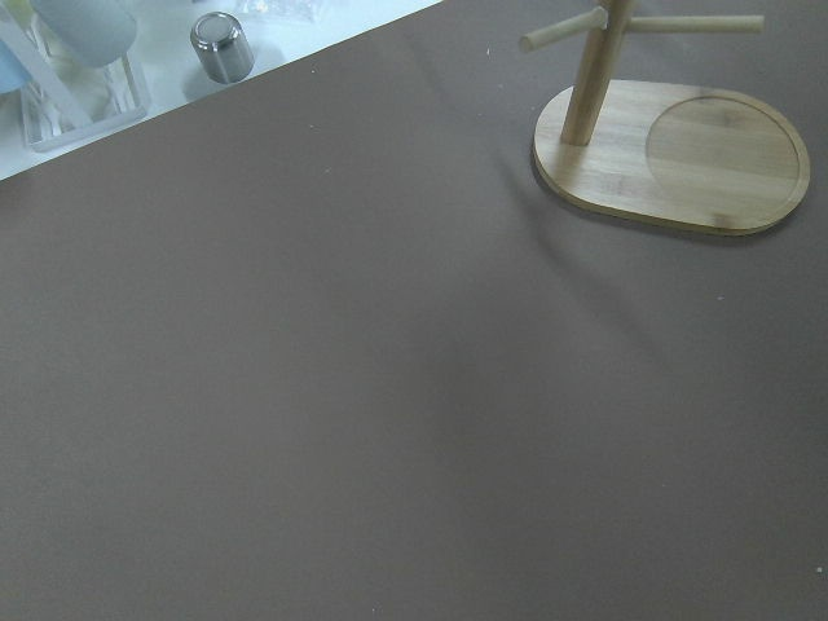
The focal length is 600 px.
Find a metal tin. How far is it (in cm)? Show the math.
Position in the image: (216, 35)
Endpoints: (199, 59), (244, 36)
Apparent size = √((244 − 199)² + (59 − 36)²) = 51 px
Real size ≈ 5.5 cm
Distance = focal length × real size ÷ apparent size = 600 × 5.5 ÷ 51 = 64.7 cm
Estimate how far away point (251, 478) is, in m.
0.416
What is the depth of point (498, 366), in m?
0.437
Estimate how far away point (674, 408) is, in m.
0.420
